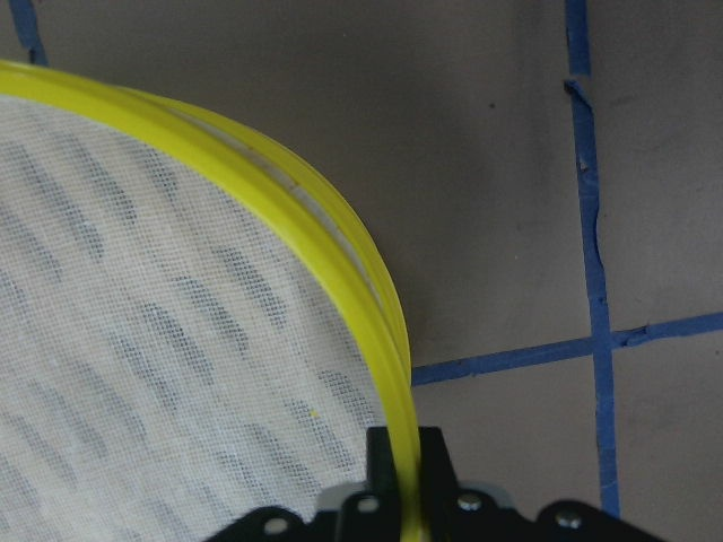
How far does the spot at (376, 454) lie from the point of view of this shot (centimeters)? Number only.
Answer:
14.0
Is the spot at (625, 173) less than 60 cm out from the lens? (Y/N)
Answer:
Y
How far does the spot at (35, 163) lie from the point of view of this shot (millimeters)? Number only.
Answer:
155
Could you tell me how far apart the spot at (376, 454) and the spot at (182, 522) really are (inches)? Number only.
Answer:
3.5
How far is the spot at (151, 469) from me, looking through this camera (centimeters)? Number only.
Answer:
18.3
